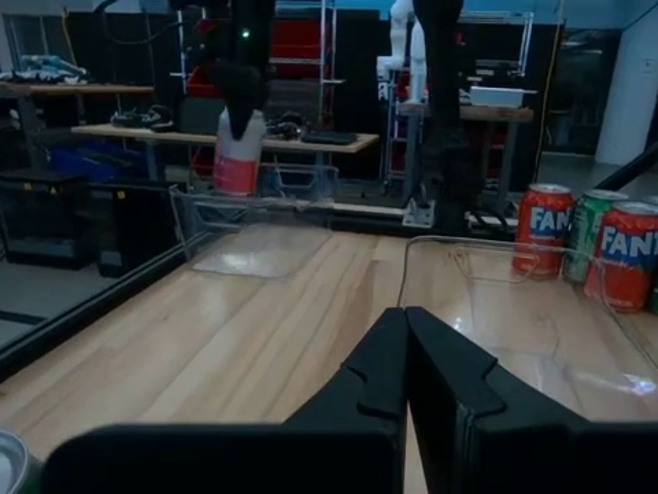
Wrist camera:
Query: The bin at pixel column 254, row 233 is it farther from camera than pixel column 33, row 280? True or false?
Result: false
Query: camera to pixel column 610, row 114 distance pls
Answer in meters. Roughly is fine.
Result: 3.86 m
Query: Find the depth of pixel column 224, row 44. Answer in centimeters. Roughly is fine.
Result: 59 cm
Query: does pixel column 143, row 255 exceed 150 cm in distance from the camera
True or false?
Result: true
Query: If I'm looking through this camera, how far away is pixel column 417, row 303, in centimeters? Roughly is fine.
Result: 52 cm
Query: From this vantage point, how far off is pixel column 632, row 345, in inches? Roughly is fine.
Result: 17 in
